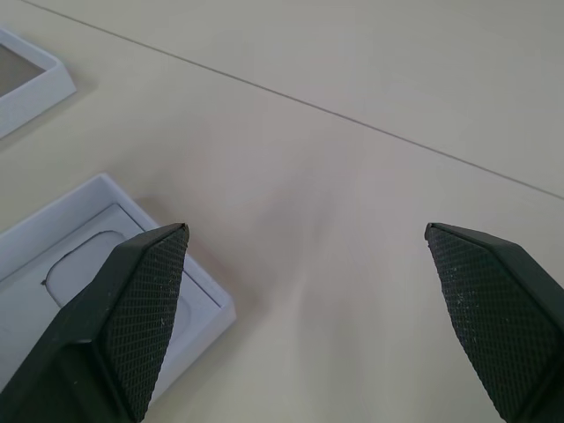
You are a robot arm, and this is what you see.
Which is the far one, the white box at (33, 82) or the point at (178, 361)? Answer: Of the white box at (33, 82) and the point at (178, 361), the one with the larger depth is the white box at (33, 82).
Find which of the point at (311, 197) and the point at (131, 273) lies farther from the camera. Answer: Checking the point at (311, 197) against the point at (131, 273), the farther from the camera turns out to be the point at (311, 197).
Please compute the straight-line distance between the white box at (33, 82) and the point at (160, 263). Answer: Measured point to point, the white box at (33, 82) and the point at (160, 263) are 26.3 cm apart.
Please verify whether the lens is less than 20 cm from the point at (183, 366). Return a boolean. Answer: true
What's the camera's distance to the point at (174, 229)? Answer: From where the picture was taken, the point at (174, 229) is about 9.4 cm away.
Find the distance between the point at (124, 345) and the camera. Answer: The estimated depth of the point at (124, 345) from the camera is 6.2 cm.
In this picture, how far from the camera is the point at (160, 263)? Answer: The estimated depth of the point at (160, 263) from the camera is 8.0 cm.
